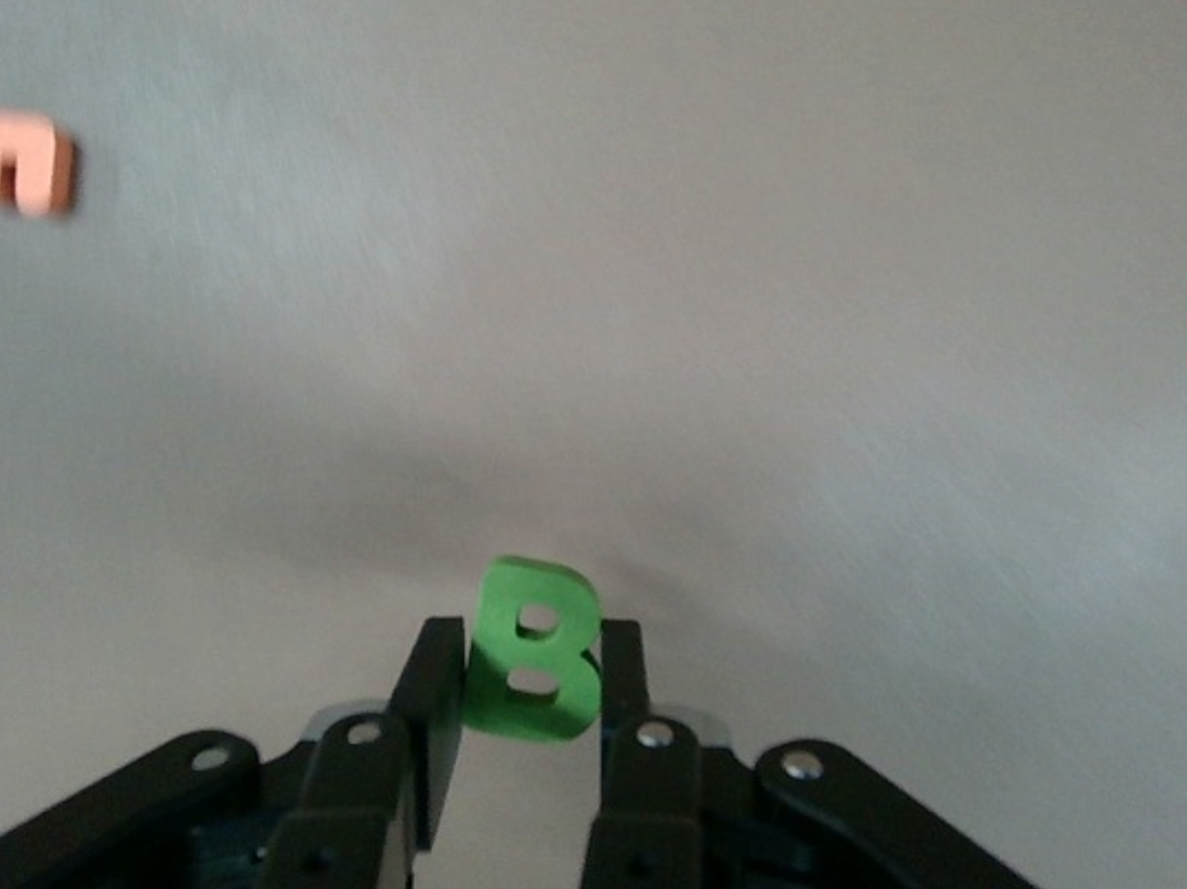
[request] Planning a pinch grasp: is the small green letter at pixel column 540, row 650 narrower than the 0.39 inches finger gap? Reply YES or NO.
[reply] NO
